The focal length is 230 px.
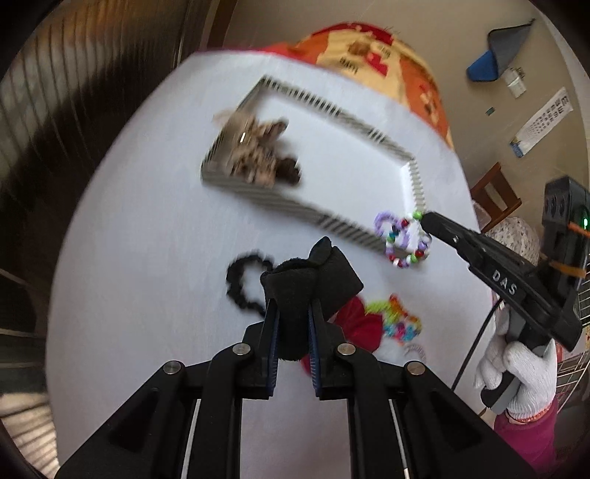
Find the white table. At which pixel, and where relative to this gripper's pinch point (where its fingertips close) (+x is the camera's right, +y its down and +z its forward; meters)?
(140, 258), offset (-0.150, -0.024, 0.053)

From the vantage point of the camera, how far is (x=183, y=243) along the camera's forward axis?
0.207 m

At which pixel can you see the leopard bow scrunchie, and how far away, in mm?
(254, 155), 215 mm

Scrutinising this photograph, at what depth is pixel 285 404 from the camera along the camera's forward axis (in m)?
0.188

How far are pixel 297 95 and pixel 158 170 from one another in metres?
0.262

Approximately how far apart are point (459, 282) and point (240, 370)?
48.9 cm

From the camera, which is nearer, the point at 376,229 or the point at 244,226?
the point at 244,226

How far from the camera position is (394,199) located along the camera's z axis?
36.9cm

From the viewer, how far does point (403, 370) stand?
0.065 m

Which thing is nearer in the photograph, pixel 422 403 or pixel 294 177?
pixel 422 403

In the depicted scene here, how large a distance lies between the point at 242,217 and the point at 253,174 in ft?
0.179

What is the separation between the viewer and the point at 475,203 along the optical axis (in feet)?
2.814

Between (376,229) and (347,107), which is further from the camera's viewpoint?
(347,107)

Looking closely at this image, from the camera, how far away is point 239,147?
0.216 meters

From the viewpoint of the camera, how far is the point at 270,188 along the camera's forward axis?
23.0 centimetres

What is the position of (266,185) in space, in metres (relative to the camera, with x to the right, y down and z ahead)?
(-0.028, -0.062, 0.219)

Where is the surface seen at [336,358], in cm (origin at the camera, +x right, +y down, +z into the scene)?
(1.5, 4.0, 7.4)

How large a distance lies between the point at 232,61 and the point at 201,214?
33.3 centimetres

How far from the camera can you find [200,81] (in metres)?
0.288

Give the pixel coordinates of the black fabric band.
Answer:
(309, 276)
